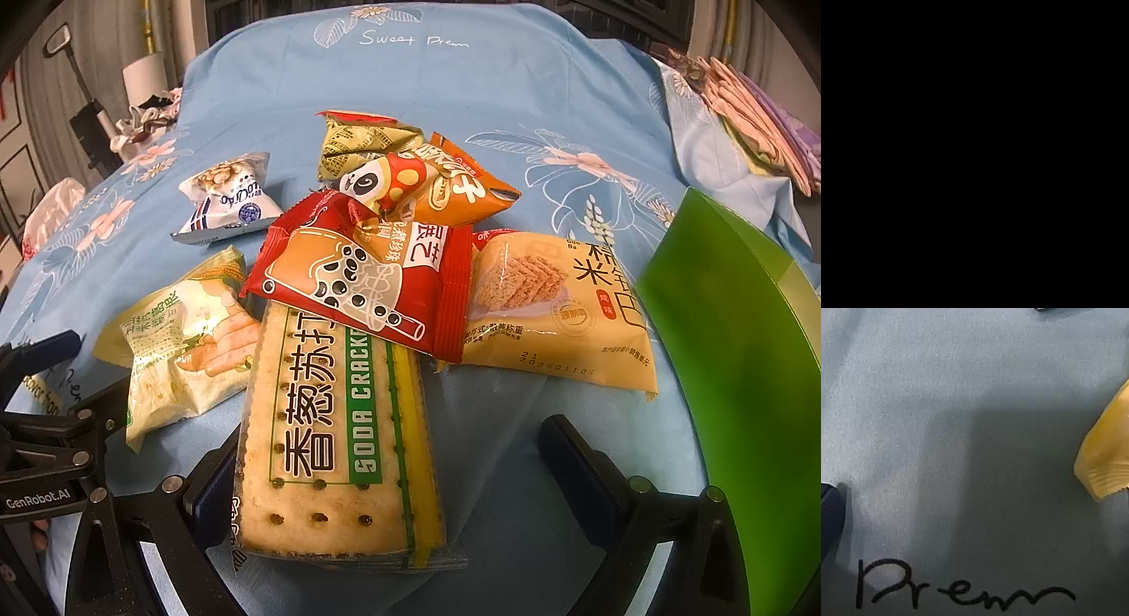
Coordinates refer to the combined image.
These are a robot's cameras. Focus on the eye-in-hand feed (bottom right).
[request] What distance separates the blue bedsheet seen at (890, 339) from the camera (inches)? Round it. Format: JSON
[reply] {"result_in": 6}
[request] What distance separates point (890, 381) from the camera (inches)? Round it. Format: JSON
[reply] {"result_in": 5}
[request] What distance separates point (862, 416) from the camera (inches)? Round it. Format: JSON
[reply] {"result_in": 5}
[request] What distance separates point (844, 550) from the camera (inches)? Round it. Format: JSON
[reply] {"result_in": 4}
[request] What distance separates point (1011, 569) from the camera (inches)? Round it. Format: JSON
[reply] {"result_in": 4}
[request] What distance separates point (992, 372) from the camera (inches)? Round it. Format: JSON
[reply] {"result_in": 5}
